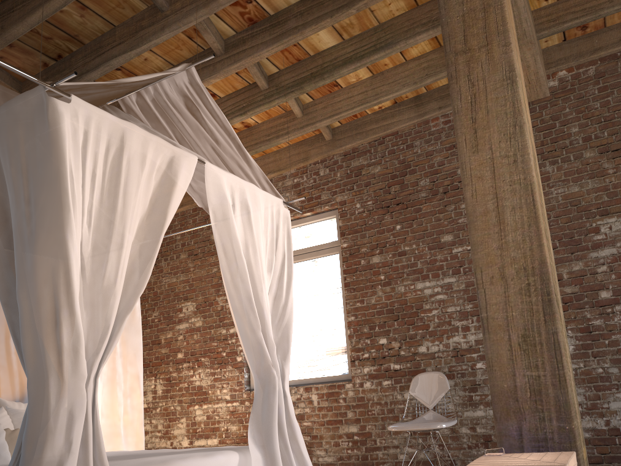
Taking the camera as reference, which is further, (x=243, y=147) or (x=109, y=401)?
(x=109, y=401)

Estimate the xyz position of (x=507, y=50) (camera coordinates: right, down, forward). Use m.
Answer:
(0.83, -0.76, 2.31)

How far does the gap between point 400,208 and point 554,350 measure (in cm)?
343

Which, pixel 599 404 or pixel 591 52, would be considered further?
pixel 591 52

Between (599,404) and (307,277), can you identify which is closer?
(599,404)

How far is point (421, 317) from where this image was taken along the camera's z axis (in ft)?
16.2

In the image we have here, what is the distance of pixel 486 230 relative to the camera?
2176mm

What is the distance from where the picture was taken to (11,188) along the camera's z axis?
237cm

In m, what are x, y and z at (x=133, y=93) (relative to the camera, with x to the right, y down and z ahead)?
(-1.09, -0.85, 3.47)

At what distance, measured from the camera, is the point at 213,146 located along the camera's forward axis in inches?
142

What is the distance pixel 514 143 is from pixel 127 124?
5.74ft

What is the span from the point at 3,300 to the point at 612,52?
480 centimetres

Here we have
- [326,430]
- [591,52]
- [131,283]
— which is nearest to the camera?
[131,283]

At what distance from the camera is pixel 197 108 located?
11.3 ft

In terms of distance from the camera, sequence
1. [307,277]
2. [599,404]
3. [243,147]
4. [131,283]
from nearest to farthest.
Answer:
[131,283], [243,147], [599,404], [307,277]

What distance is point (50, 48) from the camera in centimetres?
430

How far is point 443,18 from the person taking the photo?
8.22 feet

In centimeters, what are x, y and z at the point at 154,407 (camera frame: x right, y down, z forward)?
(-183, 207, 634)

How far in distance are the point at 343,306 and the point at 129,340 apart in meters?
2.10

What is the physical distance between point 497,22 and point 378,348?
3375 mm

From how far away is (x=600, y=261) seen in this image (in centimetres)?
427

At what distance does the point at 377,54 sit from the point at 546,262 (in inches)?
110

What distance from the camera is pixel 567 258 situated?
440cm
